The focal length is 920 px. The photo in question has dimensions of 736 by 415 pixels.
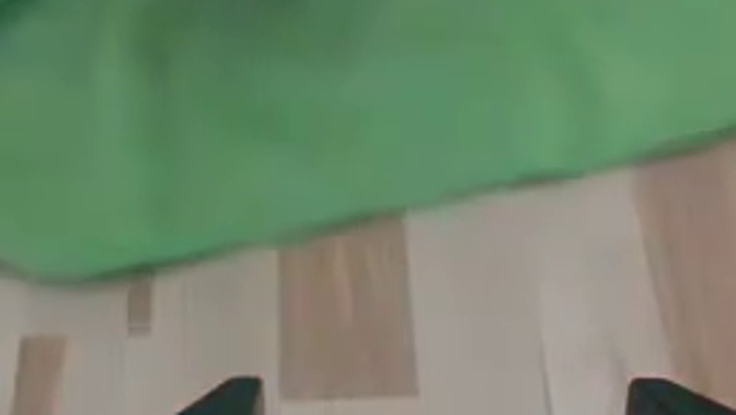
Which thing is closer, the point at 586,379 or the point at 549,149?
the point at 586,379

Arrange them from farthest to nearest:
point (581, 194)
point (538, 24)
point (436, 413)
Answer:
point (538, 24) > point (581, 194) > point (436, 413)

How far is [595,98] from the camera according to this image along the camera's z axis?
370 millimetres

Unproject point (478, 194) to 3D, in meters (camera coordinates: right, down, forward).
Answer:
(0.041, -0.004, 0.346)

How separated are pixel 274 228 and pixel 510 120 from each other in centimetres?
10.2

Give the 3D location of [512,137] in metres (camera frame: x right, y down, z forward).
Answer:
(0.056, -0.026, 0.359)

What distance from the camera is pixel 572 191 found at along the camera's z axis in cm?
34.9

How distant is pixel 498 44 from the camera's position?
0.38m

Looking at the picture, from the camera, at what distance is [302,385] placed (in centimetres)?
30.5

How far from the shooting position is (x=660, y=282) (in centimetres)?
33.0

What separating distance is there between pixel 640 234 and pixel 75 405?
0.21m

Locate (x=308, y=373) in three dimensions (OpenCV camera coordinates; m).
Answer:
(-0.020, 0.056, 0.308)

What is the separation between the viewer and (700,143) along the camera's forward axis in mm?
362

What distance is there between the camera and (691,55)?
38.2 cm

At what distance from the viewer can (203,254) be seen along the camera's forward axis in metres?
0.33

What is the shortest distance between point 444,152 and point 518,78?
4.7 cm

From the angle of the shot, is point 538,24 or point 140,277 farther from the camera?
point 538,24

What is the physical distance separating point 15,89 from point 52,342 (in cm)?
10.6

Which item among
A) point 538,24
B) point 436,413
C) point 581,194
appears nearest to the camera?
point 436,413

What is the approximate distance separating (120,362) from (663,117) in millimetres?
225

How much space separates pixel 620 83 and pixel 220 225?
6.67 inches

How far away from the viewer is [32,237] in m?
0.33

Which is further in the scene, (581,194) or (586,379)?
(581,194)
